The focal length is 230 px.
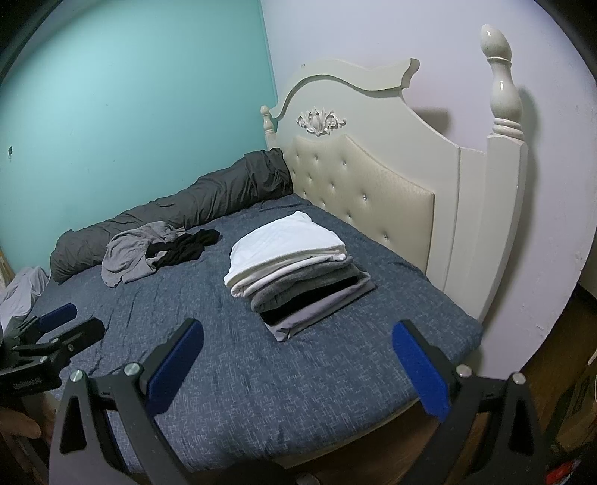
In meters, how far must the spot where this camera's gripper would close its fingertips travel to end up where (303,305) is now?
0.359

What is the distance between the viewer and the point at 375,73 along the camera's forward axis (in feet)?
1.297

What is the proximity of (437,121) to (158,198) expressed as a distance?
153.6cm

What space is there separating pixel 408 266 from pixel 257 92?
4.628 feet

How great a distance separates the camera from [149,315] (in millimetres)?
634

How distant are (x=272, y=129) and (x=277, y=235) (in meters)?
1.132

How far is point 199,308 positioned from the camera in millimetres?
636

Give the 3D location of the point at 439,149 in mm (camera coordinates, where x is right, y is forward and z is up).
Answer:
(291, 370, 220)

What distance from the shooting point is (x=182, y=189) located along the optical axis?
1.296 meters

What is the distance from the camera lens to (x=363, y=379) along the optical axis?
1.128ft

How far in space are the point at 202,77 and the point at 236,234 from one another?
1097 millimetres

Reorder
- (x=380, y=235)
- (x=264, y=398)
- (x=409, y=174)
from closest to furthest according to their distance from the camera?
(x=264, y=398) → (x=409, y=174) → (x=380, y=235)

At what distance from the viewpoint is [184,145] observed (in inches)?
48.02

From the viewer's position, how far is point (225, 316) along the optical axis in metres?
0.583

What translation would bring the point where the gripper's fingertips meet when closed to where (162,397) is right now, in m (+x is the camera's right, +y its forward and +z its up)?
(-0.052, -0.065, -0.017)

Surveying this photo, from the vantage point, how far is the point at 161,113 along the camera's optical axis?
1.058 m

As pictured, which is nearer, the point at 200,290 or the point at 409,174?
the point at 409,174

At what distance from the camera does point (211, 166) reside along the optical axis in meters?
1.350

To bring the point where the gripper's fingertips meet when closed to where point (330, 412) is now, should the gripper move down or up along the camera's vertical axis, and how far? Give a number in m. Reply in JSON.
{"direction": "down", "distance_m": 0.214}

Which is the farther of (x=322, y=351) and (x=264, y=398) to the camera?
(x=322, y=351)

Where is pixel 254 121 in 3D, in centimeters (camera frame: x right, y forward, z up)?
(-29.1, 131.5, 89.5)

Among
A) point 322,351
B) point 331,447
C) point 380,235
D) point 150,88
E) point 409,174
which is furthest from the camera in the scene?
point 150,88

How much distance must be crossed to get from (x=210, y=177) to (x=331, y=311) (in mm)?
1163

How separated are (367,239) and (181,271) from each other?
708 millimetres

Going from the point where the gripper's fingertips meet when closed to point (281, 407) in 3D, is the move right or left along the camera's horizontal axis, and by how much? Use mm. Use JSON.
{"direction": "left", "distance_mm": 29}

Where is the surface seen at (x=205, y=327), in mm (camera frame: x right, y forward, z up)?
(-247, 561, -190)

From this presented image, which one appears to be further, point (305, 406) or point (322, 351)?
point (322, 351)
